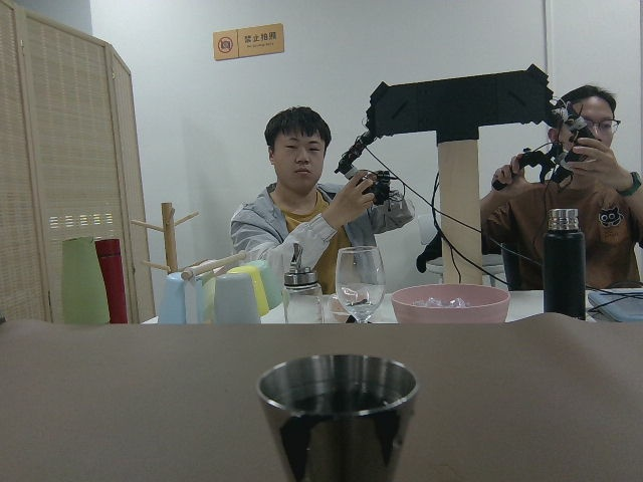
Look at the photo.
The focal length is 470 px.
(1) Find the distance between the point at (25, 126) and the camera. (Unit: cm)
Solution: Roughly 144.8 cm
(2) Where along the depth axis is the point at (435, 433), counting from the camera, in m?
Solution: Roughly 0.330 m
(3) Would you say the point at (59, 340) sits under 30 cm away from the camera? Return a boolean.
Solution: False
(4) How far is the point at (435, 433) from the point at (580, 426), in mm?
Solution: Roughly 100 mm
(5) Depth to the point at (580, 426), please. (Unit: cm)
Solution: Roughly 32.5 cm
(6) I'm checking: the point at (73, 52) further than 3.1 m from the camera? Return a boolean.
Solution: False
